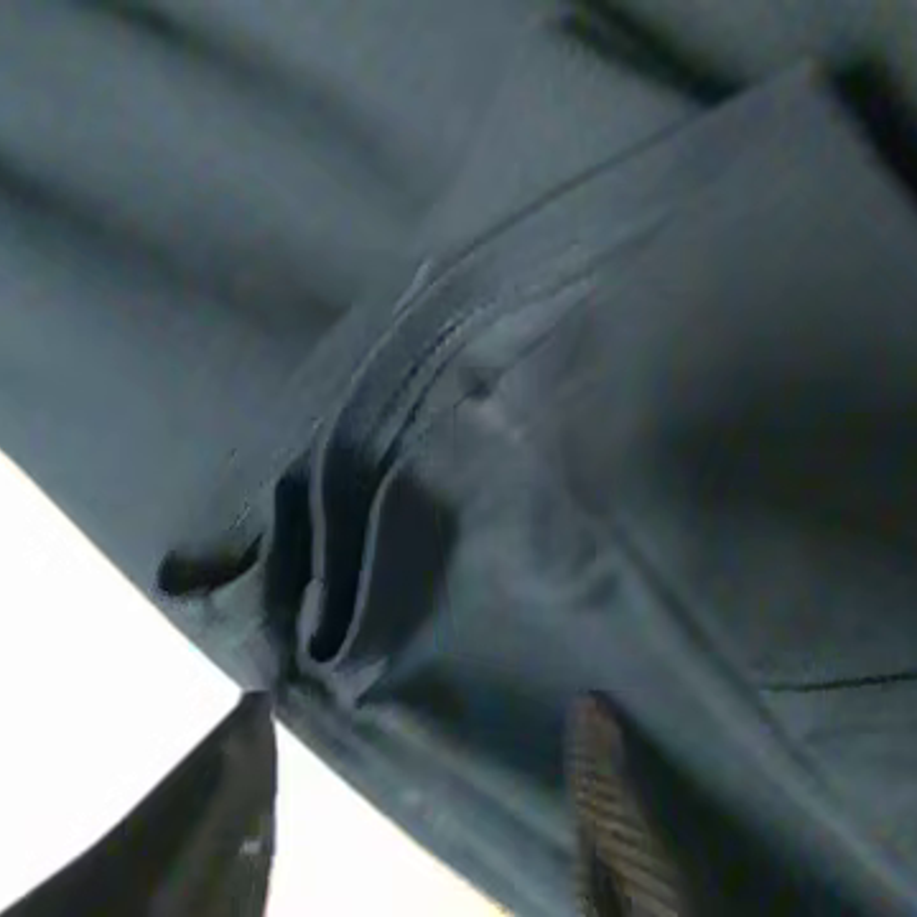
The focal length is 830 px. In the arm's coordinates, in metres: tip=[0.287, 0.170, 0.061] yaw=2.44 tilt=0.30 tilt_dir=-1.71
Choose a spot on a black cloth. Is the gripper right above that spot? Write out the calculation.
Black cloth: at (655, 378)
Where the gripper would land: (484, 572)
Error right in the image: about 0.030 m
Error up in the image: about 0.039 m
Image right, in the arm's axes = (cos(yaw), sin(yaw)) = (cos(2.44), sin(2.44)) = (-0.764, 0.645)
Image up, in the arm's axes = (-sin(yaw), cos(yaw)) = (-0.645, -0.764)
Move = error right * image right + error up * image up = 0.030 * (-0.764, 0.645) + 0.039 * (-0.645, -0.764) = (-0.048, -0.010) m
New position = tip + move = (0.287, 0.170) + (-0.048, -0.010) = (0.239, 0.160) m
Length of the move = sqrt((-0.048)^2 + (-0.010)^2) = 0.049 m
Lined up (within 0.02 m)? 0.049 >= 0.02, so no
